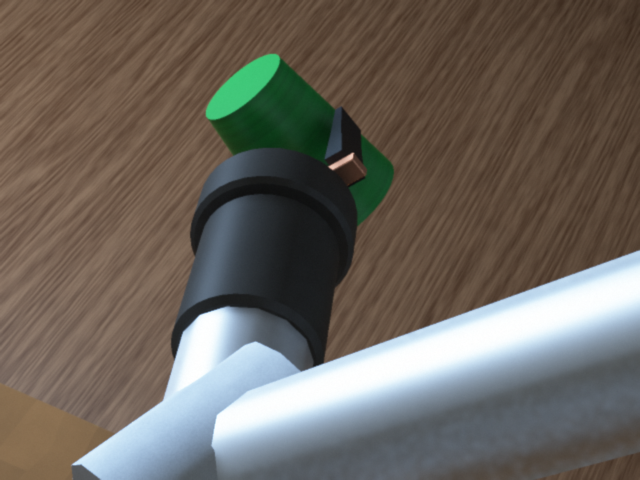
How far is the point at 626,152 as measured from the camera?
2.50 metres

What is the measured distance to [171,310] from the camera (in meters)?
2.24

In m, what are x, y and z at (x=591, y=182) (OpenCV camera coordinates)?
(0.558, -0.118, 2.446)

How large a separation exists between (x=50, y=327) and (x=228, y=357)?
1818 millimetres

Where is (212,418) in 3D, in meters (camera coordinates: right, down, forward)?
(-0.039, 0.065, 0.432)

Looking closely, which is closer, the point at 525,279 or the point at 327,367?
the point at 327,367

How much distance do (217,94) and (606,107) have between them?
2.09 meters

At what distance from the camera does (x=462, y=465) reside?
0.37m

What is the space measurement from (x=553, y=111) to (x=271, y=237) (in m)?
2.16

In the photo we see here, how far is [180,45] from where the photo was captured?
2.80 m

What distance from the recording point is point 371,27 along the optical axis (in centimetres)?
282.4

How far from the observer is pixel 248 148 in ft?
2.02

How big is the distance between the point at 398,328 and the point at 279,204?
5.483ft

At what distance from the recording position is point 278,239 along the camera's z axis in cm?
52.5

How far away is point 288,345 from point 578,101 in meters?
2.24

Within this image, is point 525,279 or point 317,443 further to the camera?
point 525,279

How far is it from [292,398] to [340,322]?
1804mm

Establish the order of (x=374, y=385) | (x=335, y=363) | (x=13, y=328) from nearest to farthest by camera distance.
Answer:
(x=374, y=385) < (x=335, y=363) < (x=13, y=328)

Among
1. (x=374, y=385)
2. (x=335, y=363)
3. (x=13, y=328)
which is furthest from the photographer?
(x=13, y=328)

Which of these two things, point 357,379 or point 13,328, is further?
point 13,328

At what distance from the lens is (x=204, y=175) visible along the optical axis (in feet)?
8.18

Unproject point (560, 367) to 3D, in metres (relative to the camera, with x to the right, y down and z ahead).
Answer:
(0.070, 0.037, 0.348)

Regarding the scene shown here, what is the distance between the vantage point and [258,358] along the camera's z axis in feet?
1.49
